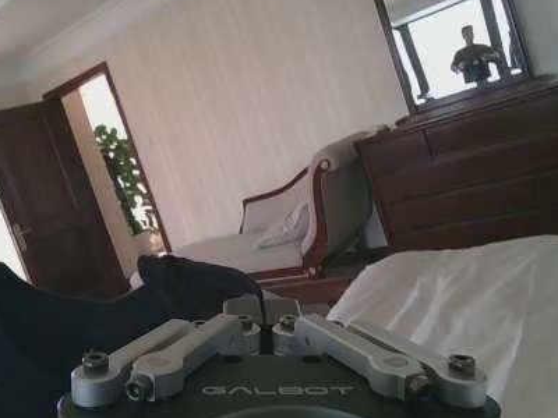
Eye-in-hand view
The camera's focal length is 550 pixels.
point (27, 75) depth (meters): 4.77
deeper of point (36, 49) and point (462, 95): point (36, 49)
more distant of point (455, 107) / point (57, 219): point (57, 219)
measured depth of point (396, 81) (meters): 3.29
